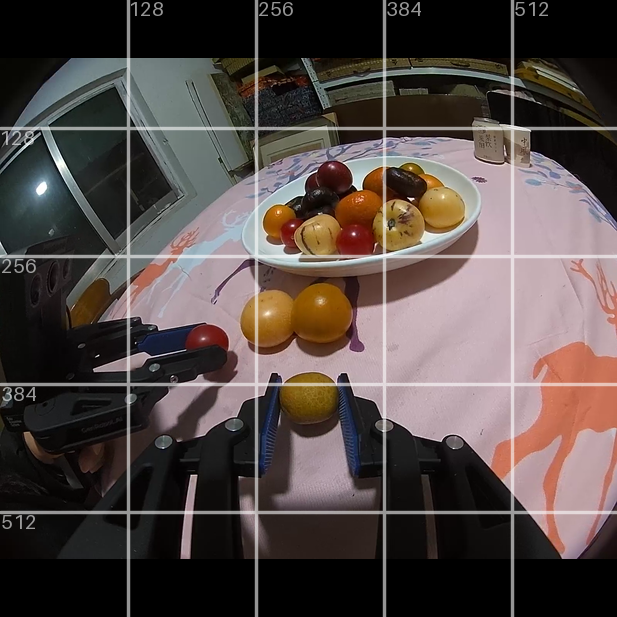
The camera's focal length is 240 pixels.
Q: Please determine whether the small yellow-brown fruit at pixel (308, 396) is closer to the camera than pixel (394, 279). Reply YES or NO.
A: YES
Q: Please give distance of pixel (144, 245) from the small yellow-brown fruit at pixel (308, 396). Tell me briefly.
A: Roughly 138 cm in a straight line.
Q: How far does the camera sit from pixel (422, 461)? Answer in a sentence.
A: I'd say 6 cm.
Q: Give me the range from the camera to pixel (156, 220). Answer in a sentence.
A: The camera is 107 cm from pixel (156, 220).
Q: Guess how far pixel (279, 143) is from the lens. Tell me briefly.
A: Estimated at 121 cm.
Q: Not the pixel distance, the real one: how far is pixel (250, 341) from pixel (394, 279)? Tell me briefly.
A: roughly 12 cm
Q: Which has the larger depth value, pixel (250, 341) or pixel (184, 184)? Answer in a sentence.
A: Pixel (184, 184) is further away.
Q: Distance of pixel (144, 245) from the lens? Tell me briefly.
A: 104 cm or so.
